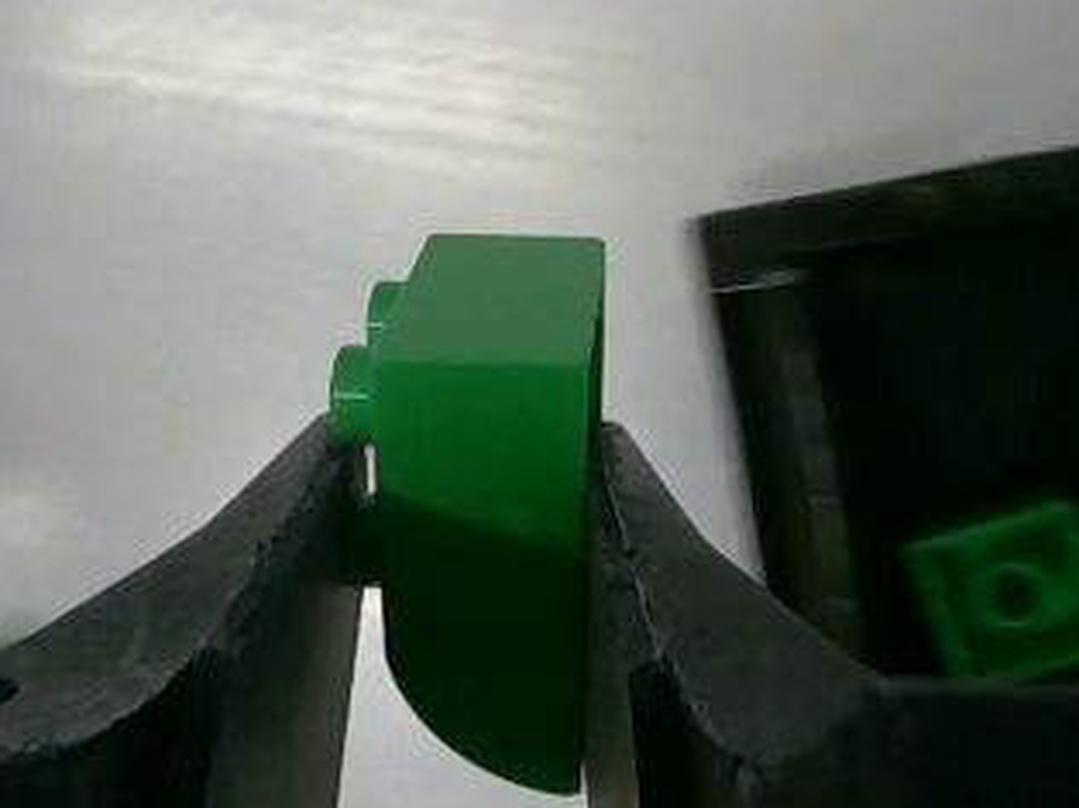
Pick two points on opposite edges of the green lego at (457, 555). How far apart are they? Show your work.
True size ≈ 5.4 cm
Edges: (449, 743), (473, 234)
Apparent size = √((473 - 449)² + (743 - 234)²) = 510 px
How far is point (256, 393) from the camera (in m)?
0.314
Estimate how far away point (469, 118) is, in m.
0.302
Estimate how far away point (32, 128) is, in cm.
32.0
